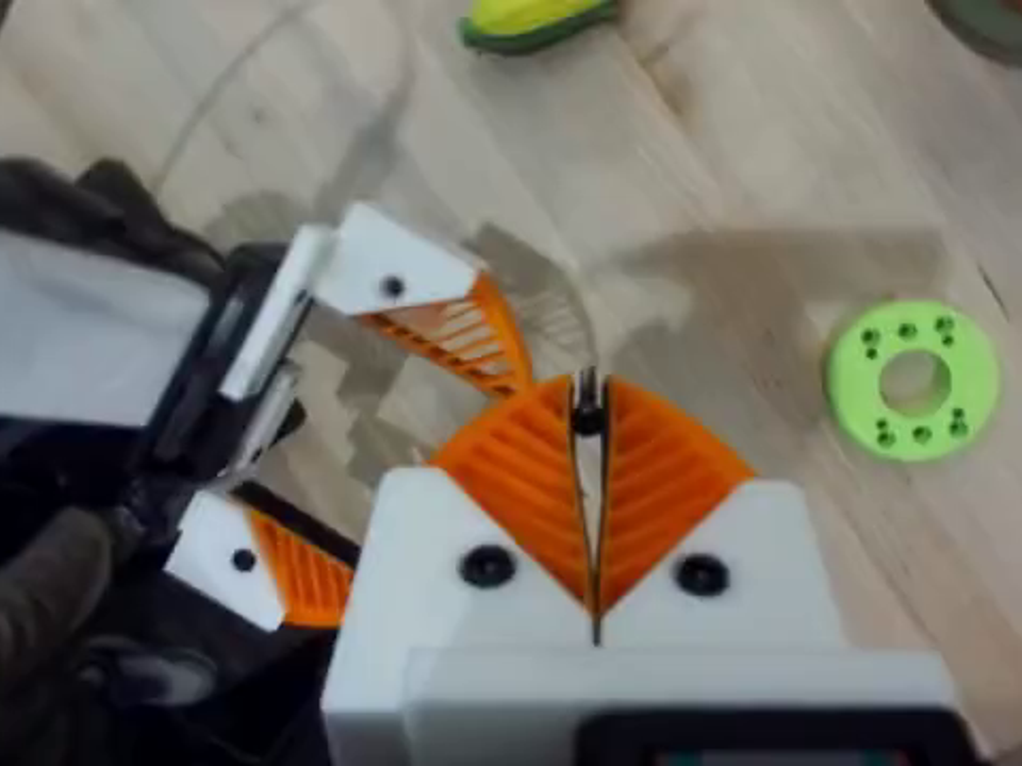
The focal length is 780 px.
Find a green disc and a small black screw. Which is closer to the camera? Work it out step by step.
Green disc: pixel (918, 428), depth ≈ 43.6 cm
Small black screw: pixel (497, 562), depth ≈ 12.8 cm
Compare the depths: 12.8 < 43.6
Closer to the camera: small black screw
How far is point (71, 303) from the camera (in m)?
0.248
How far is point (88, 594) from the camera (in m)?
1.257
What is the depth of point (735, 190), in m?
0.439
